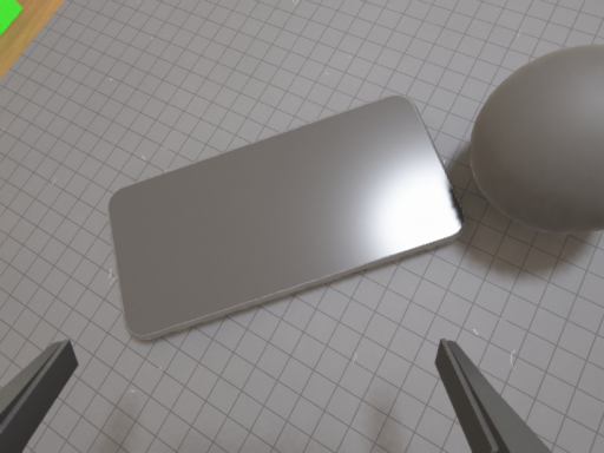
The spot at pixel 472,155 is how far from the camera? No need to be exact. 6 in.
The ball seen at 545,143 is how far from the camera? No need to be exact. 5 in.
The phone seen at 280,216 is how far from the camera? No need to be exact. 7 in.
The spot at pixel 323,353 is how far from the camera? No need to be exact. 6 in.
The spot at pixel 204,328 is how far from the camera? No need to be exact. 7 in.
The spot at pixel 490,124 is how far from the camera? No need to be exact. 5 in.
